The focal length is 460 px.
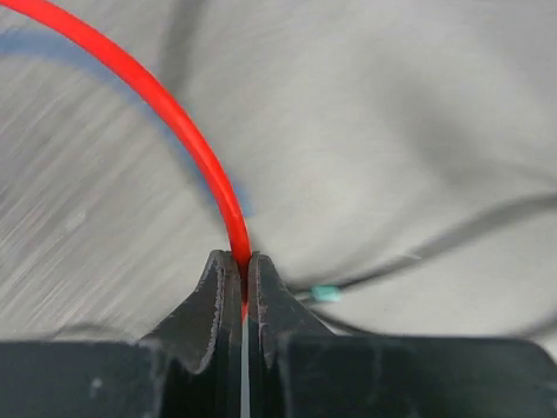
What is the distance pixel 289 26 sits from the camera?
0.992 feet

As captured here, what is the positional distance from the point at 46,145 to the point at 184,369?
31.8cm

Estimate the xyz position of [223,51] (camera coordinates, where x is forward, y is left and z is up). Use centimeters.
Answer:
(30.4, 3.7, 10.5)

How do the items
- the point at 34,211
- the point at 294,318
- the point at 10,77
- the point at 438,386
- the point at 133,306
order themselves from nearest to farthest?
the point at 438,386 < the point at 294,318 < the point at 10,77 < the point at 34,211 < the point at 133,306

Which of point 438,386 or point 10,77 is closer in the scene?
point 438,386

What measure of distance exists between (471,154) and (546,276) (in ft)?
0.366

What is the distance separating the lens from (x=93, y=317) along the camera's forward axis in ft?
1.137

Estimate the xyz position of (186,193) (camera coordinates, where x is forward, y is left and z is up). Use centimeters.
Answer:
(32.6, 6.6, 1.1)

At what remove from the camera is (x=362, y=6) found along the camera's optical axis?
0.302 m

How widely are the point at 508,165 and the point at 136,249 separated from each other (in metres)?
0.272

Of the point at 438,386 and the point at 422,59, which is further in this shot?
the point at 422,59

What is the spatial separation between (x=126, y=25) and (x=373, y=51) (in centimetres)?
16.5

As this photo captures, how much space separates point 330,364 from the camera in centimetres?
3.3

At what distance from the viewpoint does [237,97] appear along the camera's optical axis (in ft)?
1.023

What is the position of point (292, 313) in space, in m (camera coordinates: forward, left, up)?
(0.089, -0.003, -0.020)

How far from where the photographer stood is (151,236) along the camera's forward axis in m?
0.333

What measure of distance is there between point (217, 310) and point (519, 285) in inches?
12.91

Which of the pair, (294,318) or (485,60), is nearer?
(294,318)

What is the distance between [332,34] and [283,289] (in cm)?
24.3

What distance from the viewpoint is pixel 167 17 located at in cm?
29.7

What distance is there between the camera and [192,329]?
0.262 ft

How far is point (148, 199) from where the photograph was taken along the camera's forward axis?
1.070 ft

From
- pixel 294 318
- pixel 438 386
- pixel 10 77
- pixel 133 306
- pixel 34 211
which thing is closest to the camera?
pixel 438 386
